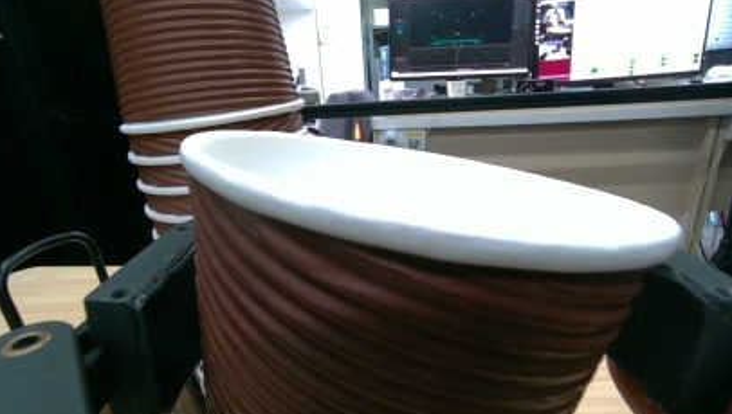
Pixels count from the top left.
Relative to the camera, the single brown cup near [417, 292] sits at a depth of 4.5 centimeters.
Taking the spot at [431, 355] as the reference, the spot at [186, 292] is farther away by 2.6 centimeters.
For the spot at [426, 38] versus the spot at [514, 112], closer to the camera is the spot at [514, 112].
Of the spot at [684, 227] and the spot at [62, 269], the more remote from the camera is the spot at [684, 227].
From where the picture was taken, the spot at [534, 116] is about 137.3 centimeters away.
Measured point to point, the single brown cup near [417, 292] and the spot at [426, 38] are 179.9 centimeters apart.
